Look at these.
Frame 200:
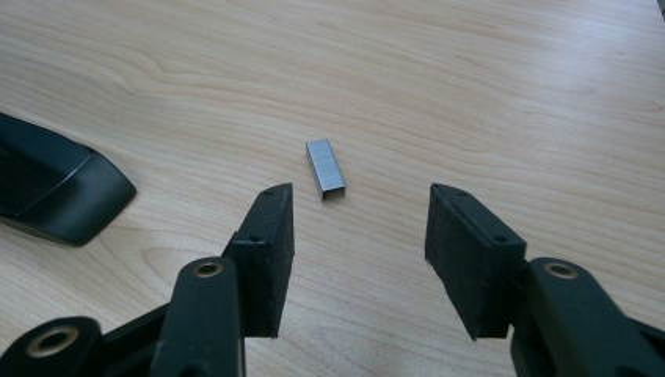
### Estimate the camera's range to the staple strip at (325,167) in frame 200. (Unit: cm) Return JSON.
{"estimate_cm": 17.8}

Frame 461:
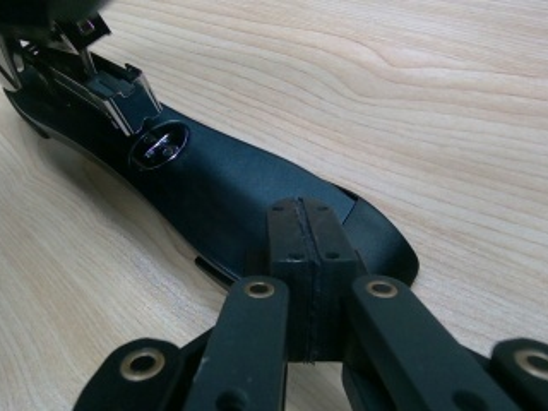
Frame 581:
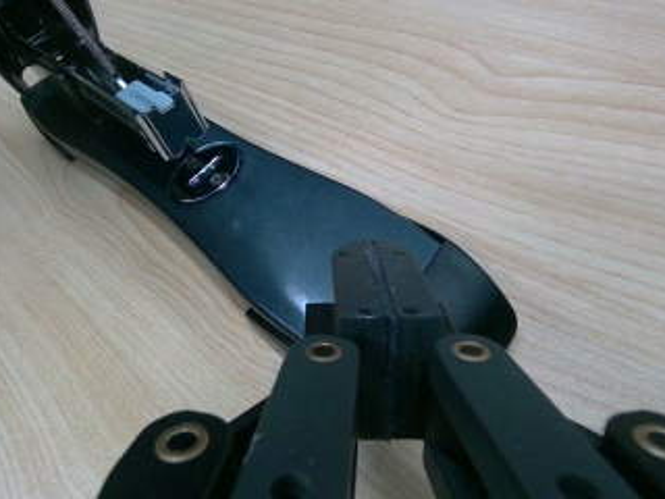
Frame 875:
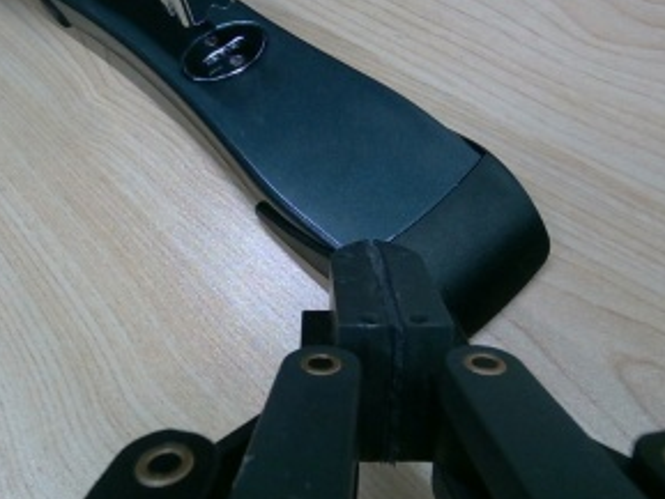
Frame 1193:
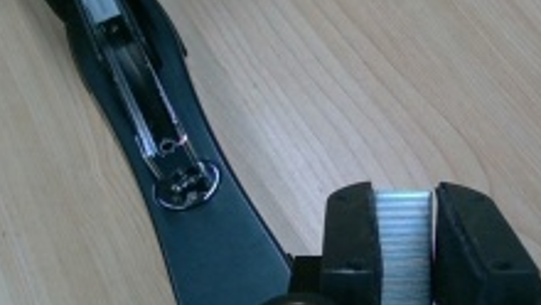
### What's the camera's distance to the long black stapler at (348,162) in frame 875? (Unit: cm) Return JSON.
{"estimate_cm": 12.8}

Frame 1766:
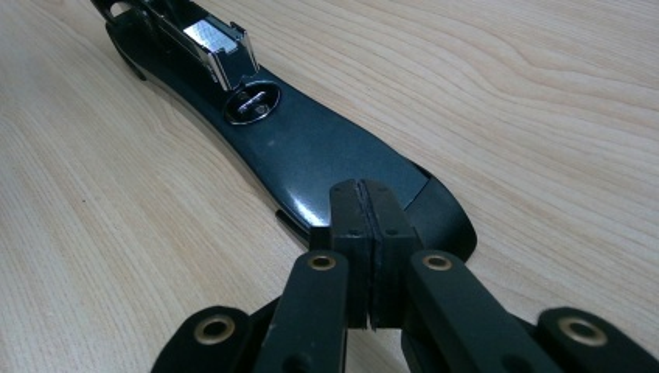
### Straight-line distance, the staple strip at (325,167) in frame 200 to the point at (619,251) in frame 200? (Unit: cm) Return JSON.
{"estimate_cm": 15.0}

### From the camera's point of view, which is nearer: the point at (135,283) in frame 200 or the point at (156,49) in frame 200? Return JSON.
{"estimate": "point at (135,283) in frame 200"}

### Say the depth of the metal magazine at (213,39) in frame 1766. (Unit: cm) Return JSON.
{"estimate_cm": 13.3}

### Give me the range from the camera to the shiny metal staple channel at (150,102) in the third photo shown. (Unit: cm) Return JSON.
{"estimate_cm": 13.8}

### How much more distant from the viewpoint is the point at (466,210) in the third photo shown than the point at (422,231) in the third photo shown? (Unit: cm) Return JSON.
{"estimate_cm": 2.4}

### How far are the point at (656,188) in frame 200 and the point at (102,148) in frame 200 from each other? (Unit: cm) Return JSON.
{"estimate_cm": 31.6}

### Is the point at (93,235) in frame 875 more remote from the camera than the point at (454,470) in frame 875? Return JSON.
{"estimate": true}

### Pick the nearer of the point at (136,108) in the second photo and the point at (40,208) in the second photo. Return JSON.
{"estimate": "point at (136,108) in the second photo"}

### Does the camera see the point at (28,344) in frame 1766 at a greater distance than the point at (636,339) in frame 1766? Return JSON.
{"estimate": true}

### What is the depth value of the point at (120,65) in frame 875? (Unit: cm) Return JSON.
{"estimate_cm": 18.1}

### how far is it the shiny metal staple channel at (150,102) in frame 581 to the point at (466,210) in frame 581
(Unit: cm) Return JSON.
{"estimate_cm": 10.4}

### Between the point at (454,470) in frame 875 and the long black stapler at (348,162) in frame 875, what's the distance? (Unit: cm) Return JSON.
{"estimate_cm": 8.2}

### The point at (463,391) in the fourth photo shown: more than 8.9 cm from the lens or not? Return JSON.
{"estimate": false}

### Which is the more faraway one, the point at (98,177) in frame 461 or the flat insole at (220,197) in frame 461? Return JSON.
{"estimate": "point at (98,177) in frame 461"}

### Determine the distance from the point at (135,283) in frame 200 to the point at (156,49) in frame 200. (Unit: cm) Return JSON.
{"estimate_cm": 18.7}

